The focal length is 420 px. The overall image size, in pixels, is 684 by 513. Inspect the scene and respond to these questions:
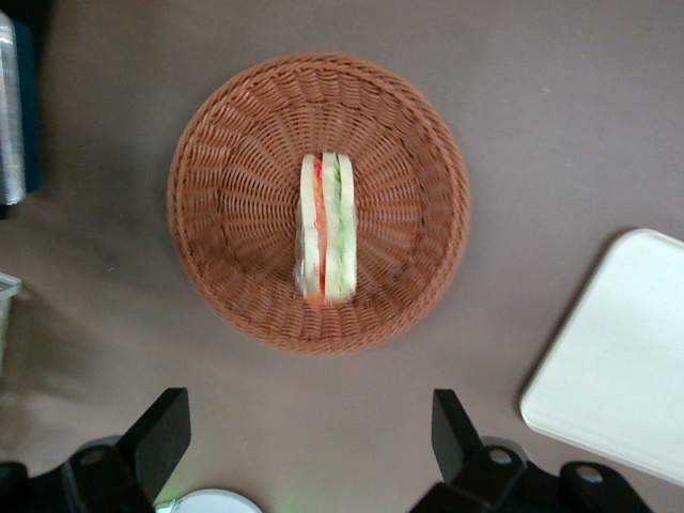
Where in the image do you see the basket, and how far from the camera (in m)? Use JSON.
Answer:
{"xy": [416, 139], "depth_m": 0.399}

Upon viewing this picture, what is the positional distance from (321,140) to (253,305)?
19.0 cm

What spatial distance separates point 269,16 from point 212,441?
1.655 ft

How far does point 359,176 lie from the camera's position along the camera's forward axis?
42.2 cm

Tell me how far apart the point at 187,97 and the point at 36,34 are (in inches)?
5.73

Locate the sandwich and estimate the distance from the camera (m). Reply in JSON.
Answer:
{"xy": [326, 241], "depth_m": 0.365}

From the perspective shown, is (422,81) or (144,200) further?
(144,200)

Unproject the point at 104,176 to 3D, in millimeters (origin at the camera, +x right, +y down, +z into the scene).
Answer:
(-262, -93, 449)

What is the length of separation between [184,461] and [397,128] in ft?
1.635

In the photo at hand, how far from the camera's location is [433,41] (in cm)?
40.1

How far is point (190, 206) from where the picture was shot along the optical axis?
0.420 m

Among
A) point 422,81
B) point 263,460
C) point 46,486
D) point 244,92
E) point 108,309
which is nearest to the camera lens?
point 46,486

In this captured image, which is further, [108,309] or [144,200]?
[108,309]

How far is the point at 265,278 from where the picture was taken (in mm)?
467

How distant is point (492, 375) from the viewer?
1.630 feet

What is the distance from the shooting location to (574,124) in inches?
16.39

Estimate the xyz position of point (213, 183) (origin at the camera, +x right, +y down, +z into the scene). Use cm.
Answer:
(-13.9, -8.3, 43.7)

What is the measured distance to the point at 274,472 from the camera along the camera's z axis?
0.549 metres

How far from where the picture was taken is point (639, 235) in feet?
1.448
